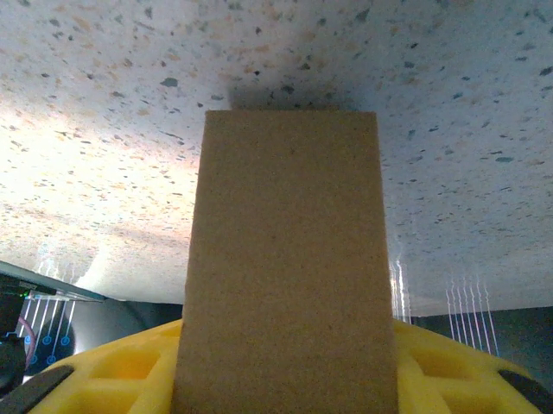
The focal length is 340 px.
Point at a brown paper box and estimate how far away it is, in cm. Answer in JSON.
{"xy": [287, 334], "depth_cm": 6.7}
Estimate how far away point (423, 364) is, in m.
0.067
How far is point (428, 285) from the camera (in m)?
0.364
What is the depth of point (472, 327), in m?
0.651
